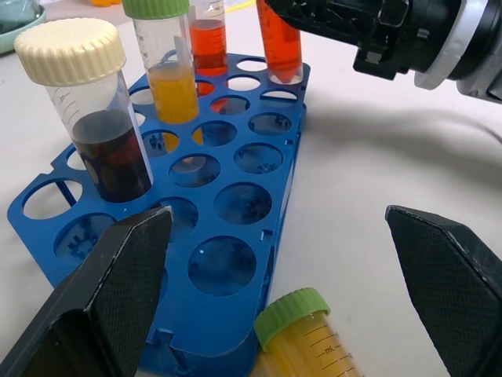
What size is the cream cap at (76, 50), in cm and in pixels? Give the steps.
Actual size ≈ 3.5 cm
Endpoints: (23, 64), (119, 39)
Size in the image = sqrt((119 - 23)^2 + (64 - 39)^2) = 99 px
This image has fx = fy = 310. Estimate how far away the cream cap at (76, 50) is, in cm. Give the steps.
Distance = focal length * actual size / size in the image = 310 * 3.5 / 99 = 11.0 cm
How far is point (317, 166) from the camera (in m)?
0.239
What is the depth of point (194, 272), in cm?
14.3
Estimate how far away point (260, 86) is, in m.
0.249
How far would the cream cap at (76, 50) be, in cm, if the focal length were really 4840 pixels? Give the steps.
Distance = focal length * actual size / size in the image = 4840 * 3.5 / 99 = 171.1 cm
